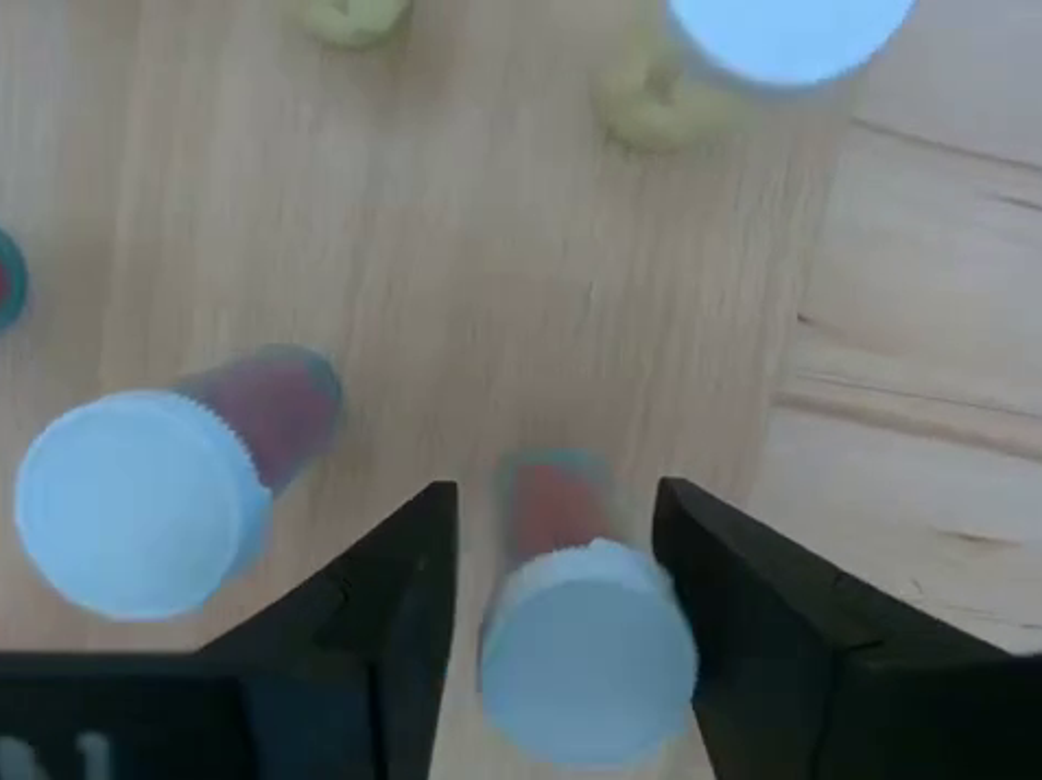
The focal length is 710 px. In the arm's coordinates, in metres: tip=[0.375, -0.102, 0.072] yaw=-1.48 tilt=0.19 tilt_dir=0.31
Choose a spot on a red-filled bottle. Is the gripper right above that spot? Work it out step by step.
Red-filled bottle: pixel (582, 636)
Where the gripper would land: (557, 509)
Error right in the image ≈ 0.002 m
Error up in the image ≈ -0.004 m
Image right, in the arm's axes = (cos(yaw), sin(yaw)) = (cos(-1.48), sin(-1.48)) = (0.091, -0.996)
Image up, in the arm's axes = (-sin(yaw), cos(yaw)) = (0.996, 0.091)
Move = error right × image right + error up × image up = 0.002 × (0.091, -0.996) + (-0.004) × (0.996, 0.091) = (-0.004, -0.002) m
Goal = tip + move = (0.375, -0.102) + (-0.004, -0.002) = (0.371, -0.104) m
Distance to move = √((-0.004)² + (-0.002)²) = 0.004 m
Lined up (within 0.02 m)? 0.004 < 0.02, so yes
